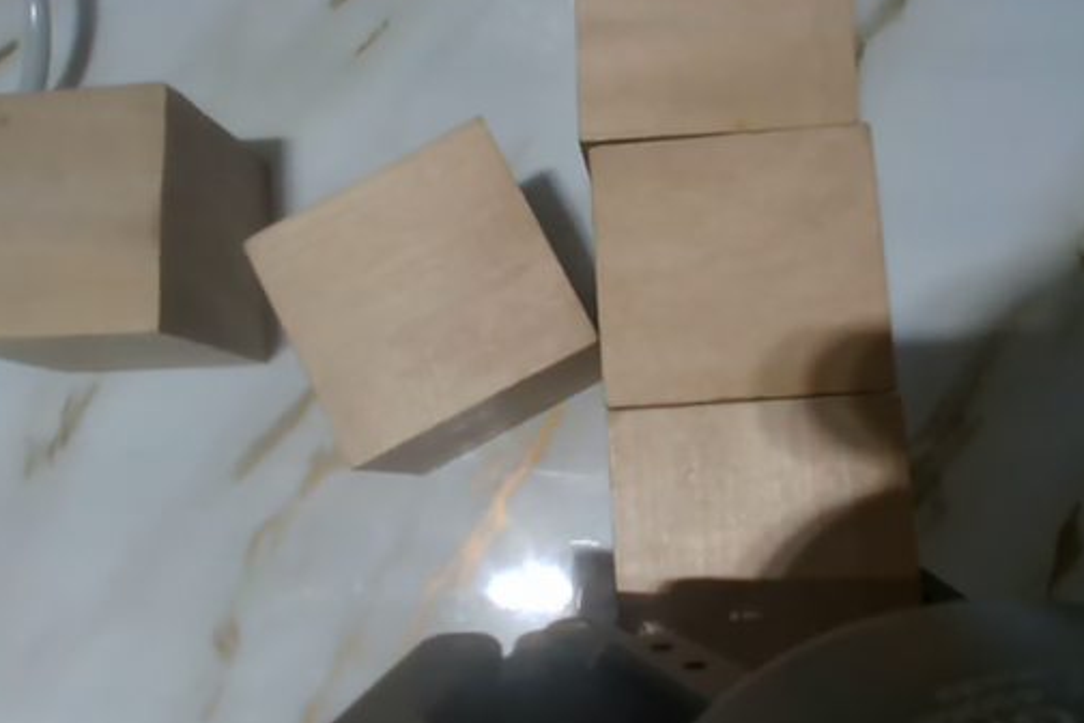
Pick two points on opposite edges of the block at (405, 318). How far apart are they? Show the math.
Real size ≈ 5.9 cm
Opposite edges: (308, 370), (548, 244)
Size in the image = √((548 − 308)² + (370 − 244)²) = 271 px
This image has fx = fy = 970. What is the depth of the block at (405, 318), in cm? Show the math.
Depth = focal length × real size / size in the image = 970 × 5.9 / 271 = 21.1 cm
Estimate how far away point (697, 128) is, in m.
0.211
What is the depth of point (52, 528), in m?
0.272
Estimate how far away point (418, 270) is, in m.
0.212
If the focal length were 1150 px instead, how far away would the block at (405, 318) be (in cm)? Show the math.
Depth = focal length × real size / size in the image = 1150 × 5.9 / 271 = 25.0 cm
